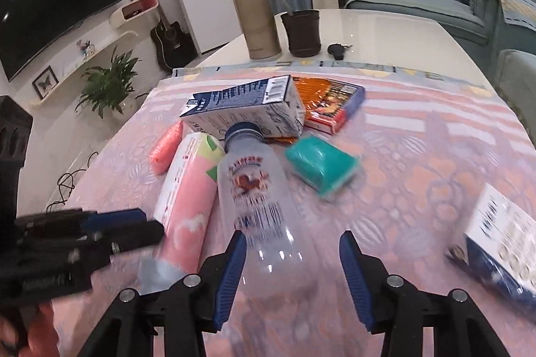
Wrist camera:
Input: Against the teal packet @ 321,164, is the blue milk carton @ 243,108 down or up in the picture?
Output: Up
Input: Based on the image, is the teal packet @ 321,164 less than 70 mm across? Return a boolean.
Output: True
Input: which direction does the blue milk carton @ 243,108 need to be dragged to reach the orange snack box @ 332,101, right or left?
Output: Right
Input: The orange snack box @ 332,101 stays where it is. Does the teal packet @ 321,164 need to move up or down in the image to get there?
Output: Up
